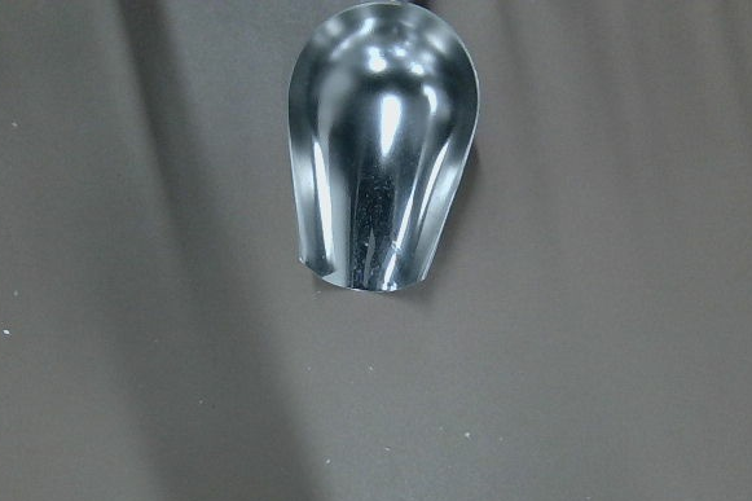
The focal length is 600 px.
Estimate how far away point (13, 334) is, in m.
0.344
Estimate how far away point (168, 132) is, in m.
0.336
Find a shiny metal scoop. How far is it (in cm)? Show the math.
Pixel: (383, 161)
Endpoints: (289, 147), (471, 147)
Size in pixels = 471 - 289 = 182 px
True size ~ 9.4 cm
Depth = focal length * true size / size in pixels = 600 * 9.4 / 182 = 31.0 cm
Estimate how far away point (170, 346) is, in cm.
34.5
